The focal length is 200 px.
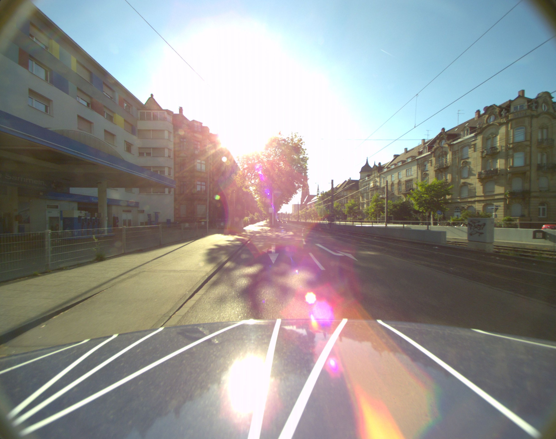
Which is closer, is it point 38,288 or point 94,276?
point 38,288

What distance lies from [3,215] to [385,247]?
2592 centimetres

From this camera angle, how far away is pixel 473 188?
3423 centimetres

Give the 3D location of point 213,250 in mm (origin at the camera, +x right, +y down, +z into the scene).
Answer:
(-3373, 1451, 9976)

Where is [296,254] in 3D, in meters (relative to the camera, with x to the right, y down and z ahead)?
(0.79, 1.53, 9.01)

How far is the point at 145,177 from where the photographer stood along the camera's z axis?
45.3 feet

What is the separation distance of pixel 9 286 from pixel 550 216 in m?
51.4

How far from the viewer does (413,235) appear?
1190cm

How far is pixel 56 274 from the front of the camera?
5126 mm

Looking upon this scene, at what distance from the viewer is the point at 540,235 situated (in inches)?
468

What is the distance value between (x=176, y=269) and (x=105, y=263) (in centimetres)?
254

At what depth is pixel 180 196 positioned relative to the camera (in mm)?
30973

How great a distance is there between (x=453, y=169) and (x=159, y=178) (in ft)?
162

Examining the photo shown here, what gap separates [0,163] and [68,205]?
902 centimetres

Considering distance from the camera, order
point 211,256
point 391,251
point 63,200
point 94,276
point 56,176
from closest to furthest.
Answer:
point 94,276, point 211,256, point 391,251, point 56,176, point 63,200

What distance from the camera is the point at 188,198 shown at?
31.0m

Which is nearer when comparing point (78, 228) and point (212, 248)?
point (212, 248)

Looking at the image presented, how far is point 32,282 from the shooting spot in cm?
454

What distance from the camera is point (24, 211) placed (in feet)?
52.2

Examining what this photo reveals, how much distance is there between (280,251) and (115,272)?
21.0 feet

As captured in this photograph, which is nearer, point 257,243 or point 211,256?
point 211,256

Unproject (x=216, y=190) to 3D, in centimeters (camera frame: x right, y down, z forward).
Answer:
(-1246, -631, 3898)

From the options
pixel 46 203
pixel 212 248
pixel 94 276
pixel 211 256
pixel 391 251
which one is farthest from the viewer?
pixel 46 203
